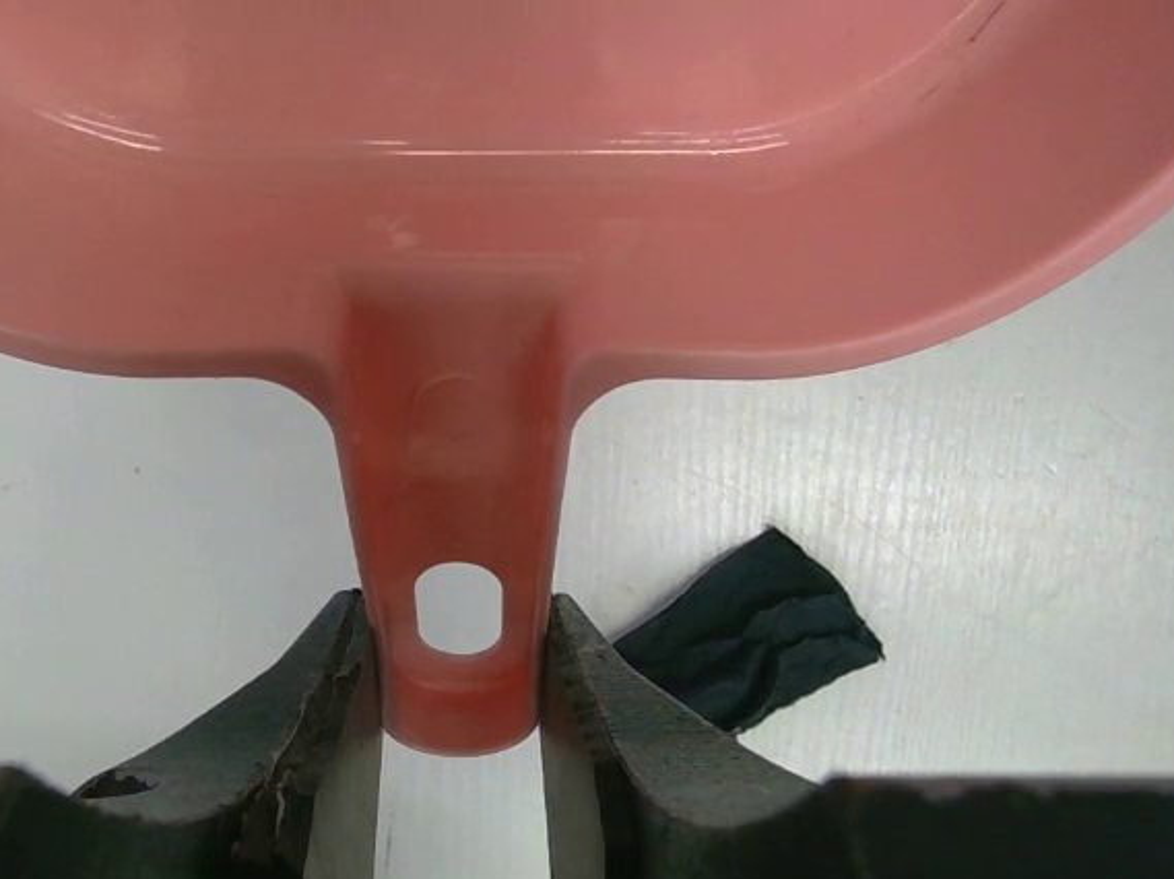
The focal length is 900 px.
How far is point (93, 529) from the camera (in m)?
0.327
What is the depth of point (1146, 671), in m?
0.273
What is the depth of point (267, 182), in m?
0.108
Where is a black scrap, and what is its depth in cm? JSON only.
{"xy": [754, 630], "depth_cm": 28.0}
